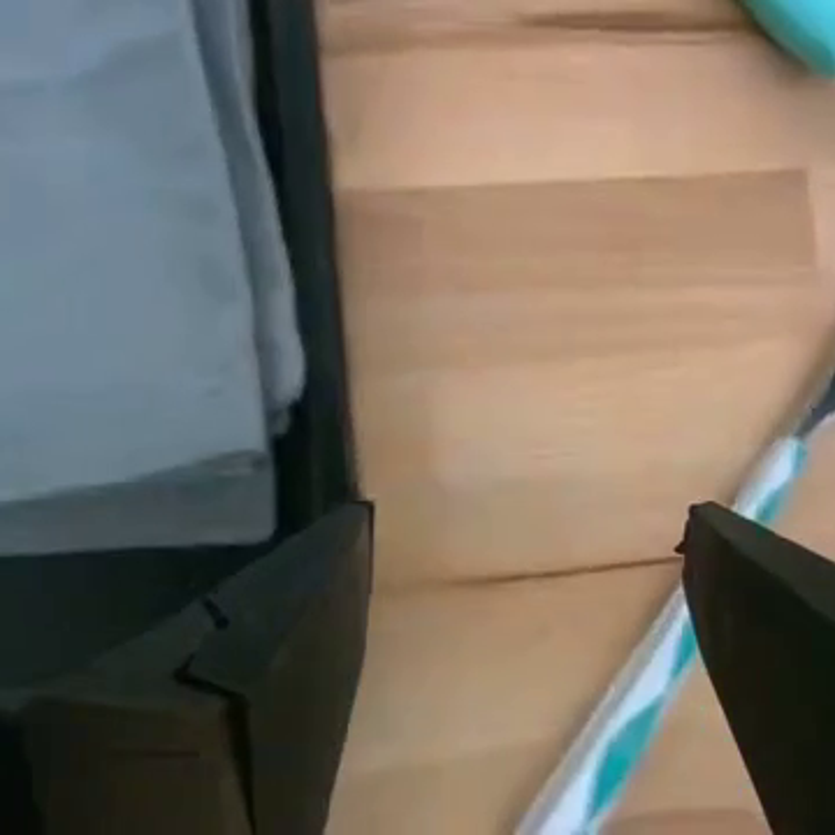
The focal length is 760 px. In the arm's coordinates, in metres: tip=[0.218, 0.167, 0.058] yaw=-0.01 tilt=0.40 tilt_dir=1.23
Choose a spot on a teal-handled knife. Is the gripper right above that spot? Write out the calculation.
Teal-handled knife: at (578, 799)
Going straight down, the gripper lands at: (480, 495)
Offset right in the image: about 0.023 m
Offset up in the image: about -0.071 m
Image right, in the arm's axes = (cos(yaw), sin(yaw)) = (cos(-0.01), sin(-0.01)) = (1.000, -0.010)
Image up, in the arm's axes = (-sin(yaw), cos(yaw)) = (0.010, 1.000)
Move = offset right * image right + offset up * image up = 0.023 * (1.000, -0.010) + (-0.071) * (0.010, 1.000) = (0.022, -0.071) m
Target = tip + move = (0.218, 0.167) + (0.022, -0.071) = (0.240, 0.096) m
Length of the move = sqrt(0.022^2 + (-0.071)^2) = 0.074 m
Lined up (within 0.02 m)? 0.074 >= 0.02, so no
